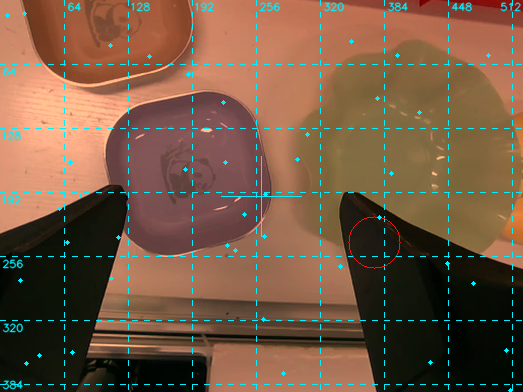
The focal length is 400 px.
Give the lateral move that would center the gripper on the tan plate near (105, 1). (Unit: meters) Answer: 0.134 m to the left
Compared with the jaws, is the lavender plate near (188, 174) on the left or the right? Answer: Left
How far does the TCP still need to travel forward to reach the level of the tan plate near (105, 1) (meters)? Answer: 0.275 m
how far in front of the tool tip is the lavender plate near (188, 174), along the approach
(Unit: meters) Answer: 0.153 m
